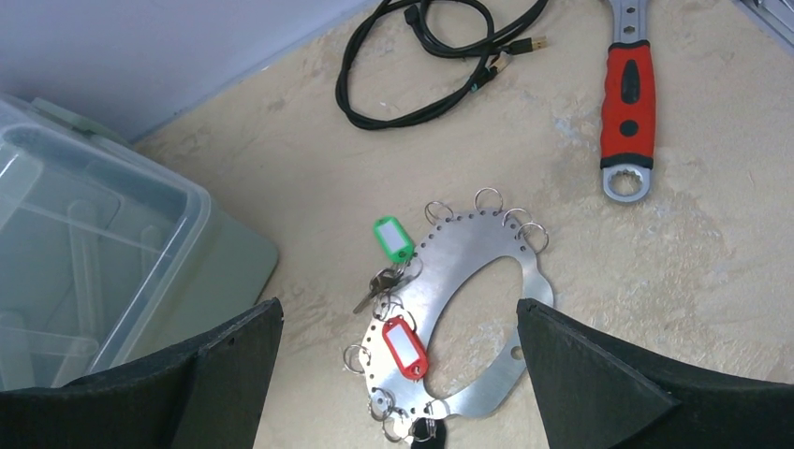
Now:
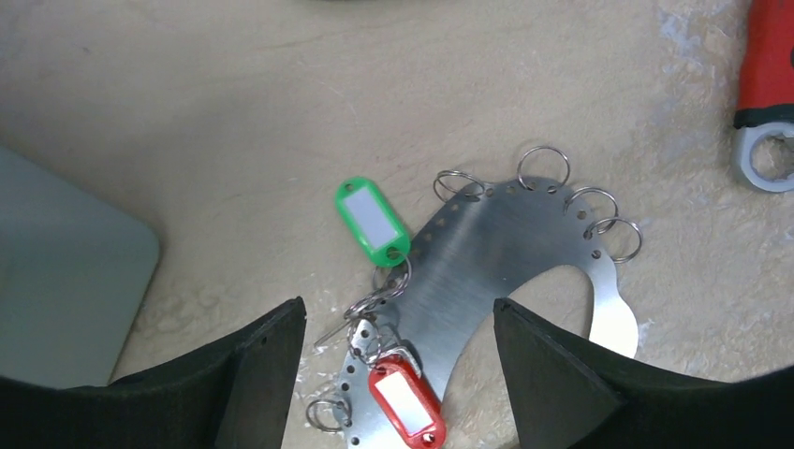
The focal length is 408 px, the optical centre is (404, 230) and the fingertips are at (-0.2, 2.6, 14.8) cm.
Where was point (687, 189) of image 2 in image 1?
[580, 208]
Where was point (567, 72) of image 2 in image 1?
[504, 152]
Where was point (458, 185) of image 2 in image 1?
[440, 213]
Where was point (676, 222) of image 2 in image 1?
[575, 228]
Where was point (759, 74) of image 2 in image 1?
[605, 140]
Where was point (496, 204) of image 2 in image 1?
[463, 224]
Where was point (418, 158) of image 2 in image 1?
[420, 204]
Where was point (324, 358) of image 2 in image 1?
[358, 323]
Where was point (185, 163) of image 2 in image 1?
[299, 216]
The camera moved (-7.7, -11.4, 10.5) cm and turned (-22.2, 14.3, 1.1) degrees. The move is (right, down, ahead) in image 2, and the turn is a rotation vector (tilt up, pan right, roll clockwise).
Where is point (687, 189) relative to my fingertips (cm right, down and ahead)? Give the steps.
Same point in image 1: (580, 208)
Lens distortion: small
Corrected for the turn = (580, 208) rotated by (22.2, -14.3, -1.1) degrees = (477, 42)
Shift in x = 477 - 687 = -210 px
Pixels from centre = 477 - 404 = 73 px
Depth = (focal length × move right - pixels from centre × move ahead) / shift = (408 × (-7.7) - 73 × 10.5) / (-210) = (-3141.6 - 766.5) / (-210) = -3908.1 / (-210) = 18.6 cm
Right of the camera ≈ 13.1 cm
Down from the camera ≈ -1.9 cm
From the fingertips = (right, down, depth) - fingertips = (13.1, -1.9, 18.6) - (-0.2, 2.6, 14.8) = (13.3, -4.5, 3.8) cm
Between the fingers? no
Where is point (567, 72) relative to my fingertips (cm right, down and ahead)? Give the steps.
Same point in image 1: (504, 152)
Lens distortion: small
Corrected for the turn = (504, 152) rotated by (22.2, -14.3, -1.1) degrees = (403, -31)
Shift in x = 403 - 567 = -164 px
Pixels from centre = 403 - 404 = -1 px
Depth = (focal length × move right - pixels from centre × move ahead) / shift = (408 × (-7.7) - (-1) × 10.5) / (-164) = (-3141.6 - (-10.5)) / (-164) = -3131.1 / (-164) = 19.1 cm
Right of the camera = (x - centre x) × depth / focal length = (567 - 404) × 19.1 / 408 = 7.6 cm
Down from the camera = (y - centre y) × depth / focal length = (72 - 230) × 19.1 / 408 = -7.4 cm
From the fingertips = (right, down, depth) - fingertips = (7.6, -7.4, 19.1) - (-0.2, 2.6, 14.8) = (7.8, -10.0, 4.3) cm
Between the fingers? no
